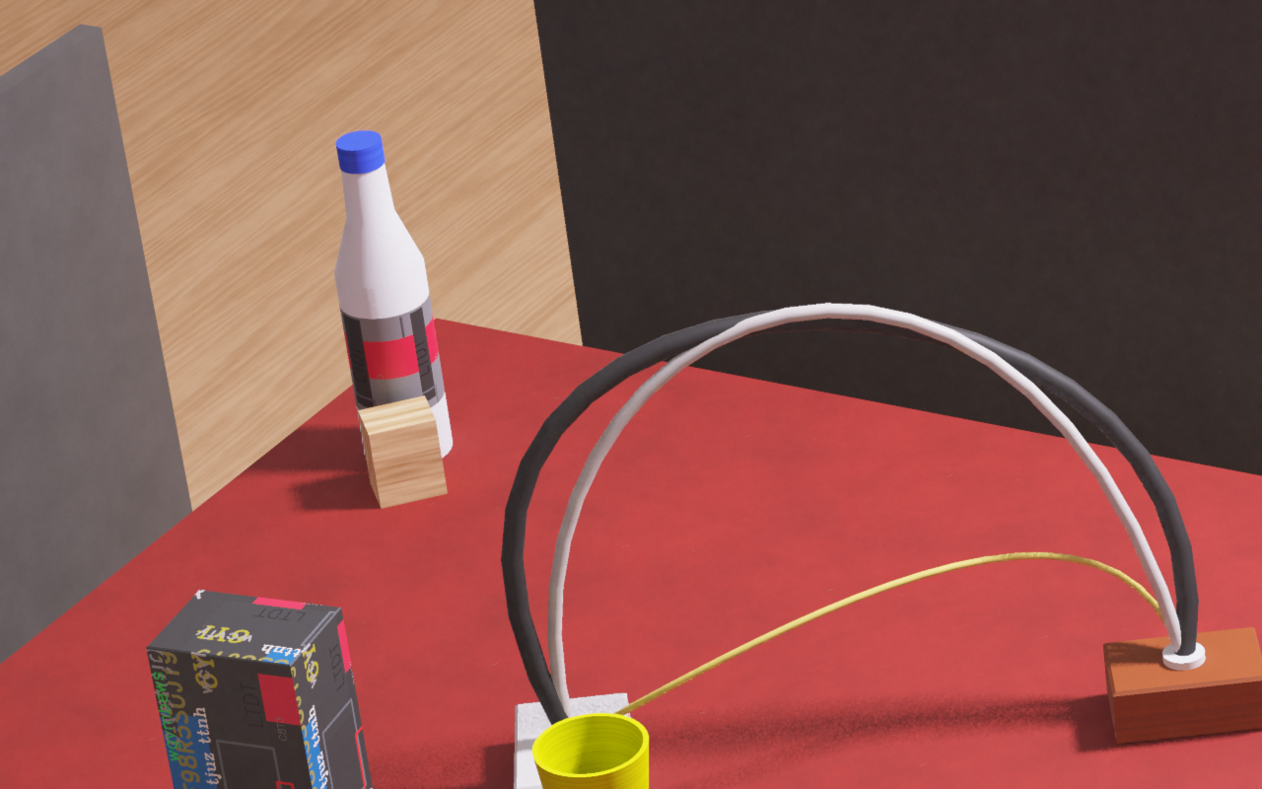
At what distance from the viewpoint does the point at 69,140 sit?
3512 mm

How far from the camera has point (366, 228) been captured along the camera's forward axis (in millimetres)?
3195

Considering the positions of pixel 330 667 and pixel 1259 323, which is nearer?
pixel 330 667

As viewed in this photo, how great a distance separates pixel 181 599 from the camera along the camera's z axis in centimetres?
315.0

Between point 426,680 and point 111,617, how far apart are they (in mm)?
239

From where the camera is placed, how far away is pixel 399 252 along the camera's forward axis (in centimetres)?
320.3

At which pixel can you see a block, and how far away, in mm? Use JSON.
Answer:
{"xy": [402, 452], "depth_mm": 3208}

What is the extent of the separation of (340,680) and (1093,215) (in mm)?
805

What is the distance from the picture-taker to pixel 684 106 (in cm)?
348.6

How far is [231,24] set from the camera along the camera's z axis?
231.04 inches

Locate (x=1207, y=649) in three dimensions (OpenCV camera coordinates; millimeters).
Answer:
(340, 150, 2877)

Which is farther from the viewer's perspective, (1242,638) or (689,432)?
(689,432)

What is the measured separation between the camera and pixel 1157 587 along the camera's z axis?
2853mm

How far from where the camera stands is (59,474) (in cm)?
356.7

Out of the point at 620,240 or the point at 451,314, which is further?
the point at 451,314

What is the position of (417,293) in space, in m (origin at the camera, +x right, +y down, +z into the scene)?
(-0.141, -0.067, 3.217)

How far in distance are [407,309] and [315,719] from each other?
542 millimetres

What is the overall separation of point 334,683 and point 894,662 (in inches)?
15.78
